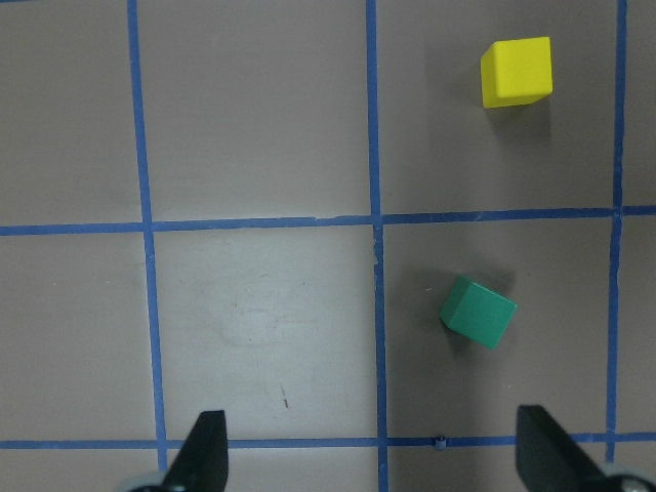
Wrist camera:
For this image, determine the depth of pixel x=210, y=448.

About 13 centimeters.

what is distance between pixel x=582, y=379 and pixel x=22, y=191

About 62 centimeters.

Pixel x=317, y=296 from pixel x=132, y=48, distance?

About 32 centimeters.

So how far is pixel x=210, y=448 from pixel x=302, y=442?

About 42 centimeters.

